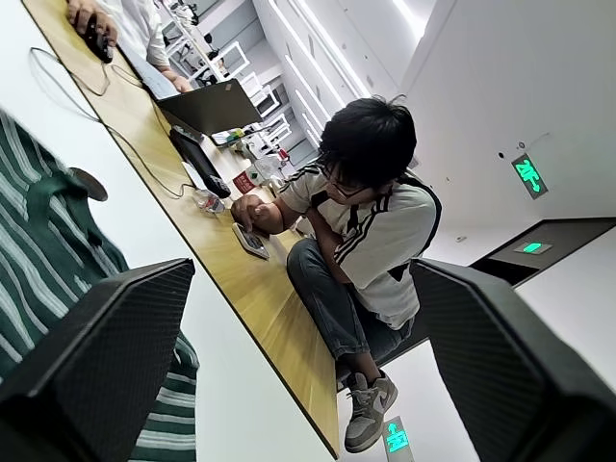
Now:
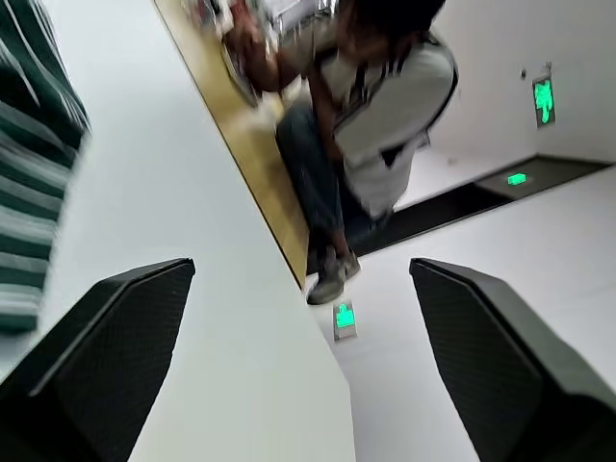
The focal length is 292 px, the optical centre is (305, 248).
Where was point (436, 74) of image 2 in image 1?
[419, 204]
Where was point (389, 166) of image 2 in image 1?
[399, 280]
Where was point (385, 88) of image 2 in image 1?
[377, 220]
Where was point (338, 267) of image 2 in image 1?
[372, 397]
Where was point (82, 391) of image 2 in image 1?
on the gripper
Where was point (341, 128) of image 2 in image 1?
[344, 256]
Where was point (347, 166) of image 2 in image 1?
[359, 288]
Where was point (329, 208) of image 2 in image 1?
[349, 331]
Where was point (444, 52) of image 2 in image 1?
[422, 186]
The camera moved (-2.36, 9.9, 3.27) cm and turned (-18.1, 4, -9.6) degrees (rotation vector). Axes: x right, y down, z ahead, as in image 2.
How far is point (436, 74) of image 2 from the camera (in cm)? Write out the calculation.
Same point in image 1: (419, 204)
Lens distortion: small
With the camera's turn undone = (419, 204) rotated by (18.1, -4, 9.6) degrees = (419, 125)
Parallax in y = 125 - 74 = 51 px
Pixels from centre = 125 - 248 = -123 px
Depth = (focal length * move down - pixels from centre * move ahead) / parallax = (292 * 9.9 - (-123) * 3.27) / 51 = (2890.8 - (-402.21)) / 51 = 3293.01 / 51 = 64.6 cm
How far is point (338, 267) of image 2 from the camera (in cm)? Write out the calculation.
Same point in image 1: (372, 397)
Lens distortion: small
With the camera's turn undone = (372, 397) rotated by (18.1, -4, 9.6) degrees = (330, 300)
Parallax in y = 300 - 267 = 33 px
Pixels from centre = 300 - 248 = 52 px
Depth = (focal length * move down - pixels from centre * move ahead) / parallax = (292 * 9.9 - 52 * 3.27) / 33 = (2890.8 - 170.04) / 33 = 2720.76 / 33 = 82.4 cm
